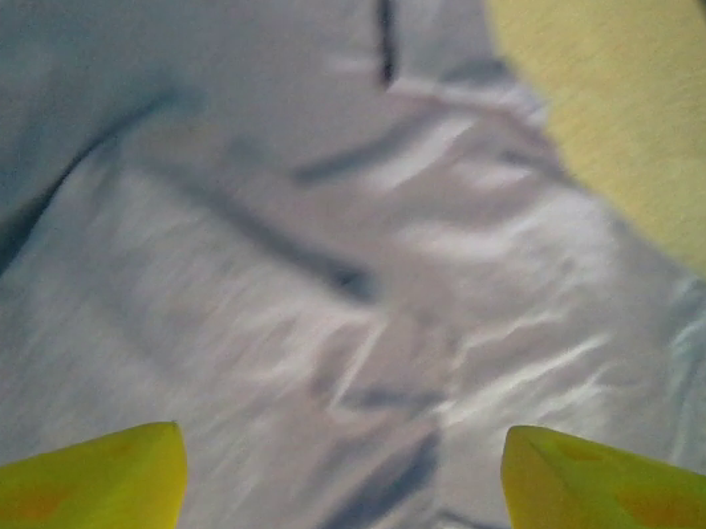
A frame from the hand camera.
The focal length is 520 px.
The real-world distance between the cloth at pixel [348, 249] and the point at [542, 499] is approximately 14.8 centimetres.
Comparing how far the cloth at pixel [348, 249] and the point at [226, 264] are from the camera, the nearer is the point at [226, 264].
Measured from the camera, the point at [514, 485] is 9.0 centimetres away.
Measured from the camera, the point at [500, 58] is 29.0 centimetres away.
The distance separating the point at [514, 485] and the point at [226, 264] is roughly 12.3 centimetres.
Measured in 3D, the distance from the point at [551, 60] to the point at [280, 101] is 21.0 centimetres.
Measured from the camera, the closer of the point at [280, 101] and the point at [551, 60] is the point at [280, 101].
